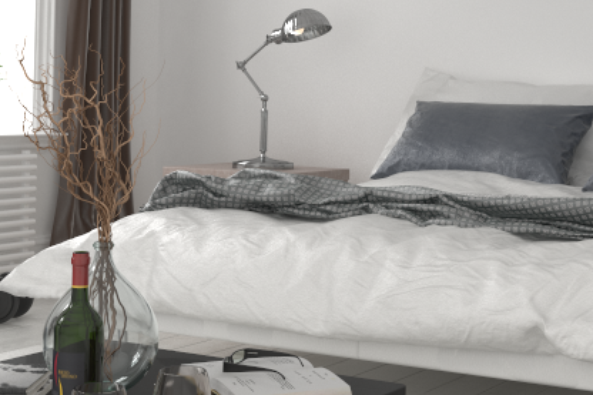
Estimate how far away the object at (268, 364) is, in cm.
244.3
